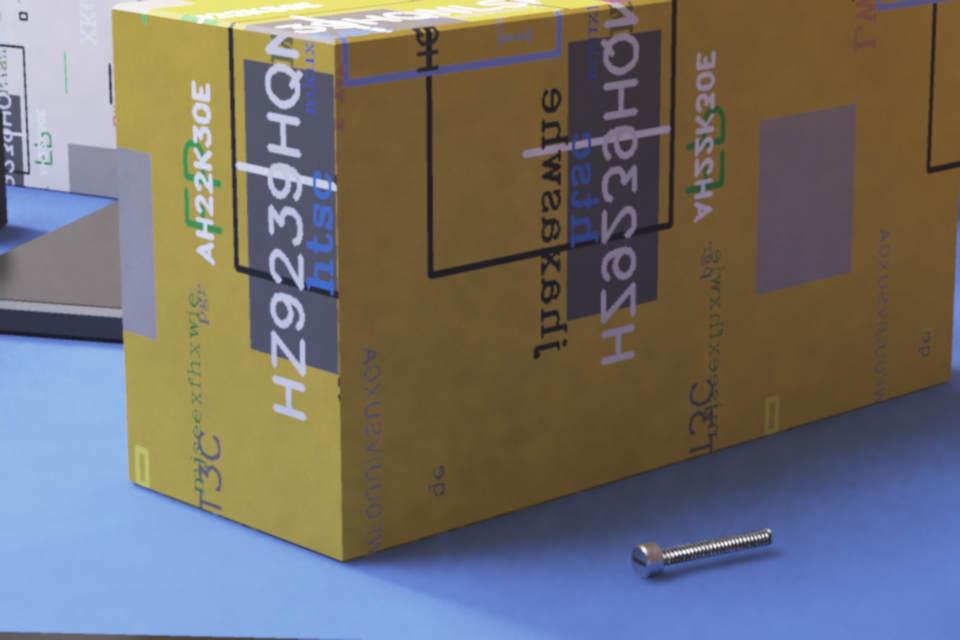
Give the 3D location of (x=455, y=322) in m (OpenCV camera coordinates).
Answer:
(-0.004, 0.000, 0.450)

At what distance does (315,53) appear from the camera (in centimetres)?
42.5

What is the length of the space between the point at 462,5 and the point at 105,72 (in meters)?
0.288

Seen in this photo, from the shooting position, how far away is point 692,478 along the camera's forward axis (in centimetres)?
48.9

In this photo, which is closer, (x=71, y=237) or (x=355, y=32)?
(x=355, y=32)

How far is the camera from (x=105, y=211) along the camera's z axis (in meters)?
0.684

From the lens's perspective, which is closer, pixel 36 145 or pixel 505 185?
pixel 505 185

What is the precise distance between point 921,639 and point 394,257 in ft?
0.348

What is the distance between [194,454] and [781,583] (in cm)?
10.8

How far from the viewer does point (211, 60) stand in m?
0.446

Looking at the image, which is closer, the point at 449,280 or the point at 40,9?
the point at 449,280

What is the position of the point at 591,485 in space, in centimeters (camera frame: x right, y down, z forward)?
(2.0, 3.0, 48.1)

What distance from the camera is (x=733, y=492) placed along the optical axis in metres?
0.481

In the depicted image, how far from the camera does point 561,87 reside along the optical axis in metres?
0.458

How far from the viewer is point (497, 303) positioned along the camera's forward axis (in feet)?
1.497

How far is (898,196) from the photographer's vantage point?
528 millimetres

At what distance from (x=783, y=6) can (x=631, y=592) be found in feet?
0.412
